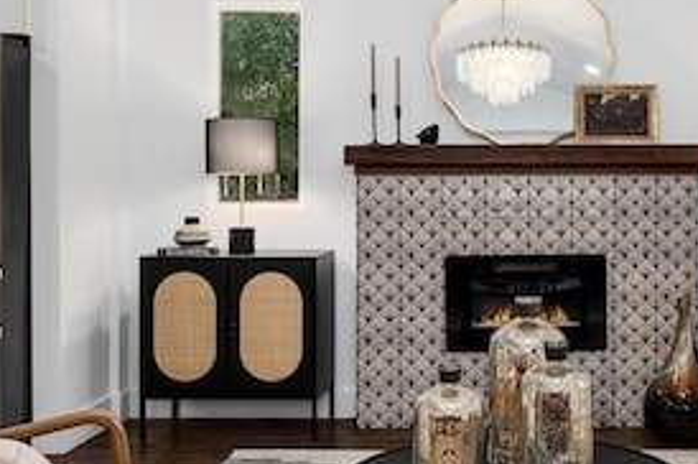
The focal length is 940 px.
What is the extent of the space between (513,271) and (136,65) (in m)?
2.29

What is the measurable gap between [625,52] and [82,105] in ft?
9.06

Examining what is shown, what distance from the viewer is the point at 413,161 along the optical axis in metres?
4.78

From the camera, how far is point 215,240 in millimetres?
5261

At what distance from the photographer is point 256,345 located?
4.75 meters

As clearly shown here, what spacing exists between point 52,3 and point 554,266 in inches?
107

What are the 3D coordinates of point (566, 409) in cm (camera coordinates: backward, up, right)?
(-220, -42, 52)

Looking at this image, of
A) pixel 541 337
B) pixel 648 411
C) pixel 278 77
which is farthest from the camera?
pixel 278 77

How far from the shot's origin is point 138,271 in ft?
16.5

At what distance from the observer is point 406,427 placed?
4841mm

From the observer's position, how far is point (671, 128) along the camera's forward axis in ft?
15.8

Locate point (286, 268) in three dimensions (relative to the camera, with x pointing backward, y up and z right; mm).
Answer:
(-4693, -175, -284)

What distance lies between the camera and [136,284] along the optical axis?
212 inches

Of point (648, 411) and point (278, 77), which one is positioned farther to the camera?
point (278, 77)

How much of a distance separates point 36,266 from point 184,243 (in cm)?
68

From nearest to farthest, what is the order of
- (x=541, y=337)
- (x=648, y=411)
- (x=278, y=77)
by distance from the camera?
(x=541, y=337)
(x=648, y=411)
(x=278, y=77)

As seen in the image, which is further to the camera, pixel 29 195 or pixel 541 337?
pixel 29 195

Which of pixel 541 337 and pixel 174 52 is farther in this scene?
pixel 174 52

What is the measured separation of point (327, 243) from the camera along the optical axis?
5.16m

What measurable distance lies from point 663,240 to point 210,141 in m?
2.33

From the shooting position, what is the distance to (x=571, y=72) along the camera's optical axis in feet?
16.0

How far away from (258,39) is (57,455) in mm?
2284

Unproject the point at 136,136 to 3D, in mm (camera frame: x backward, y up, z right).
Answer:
(-5293, 516, -1104)
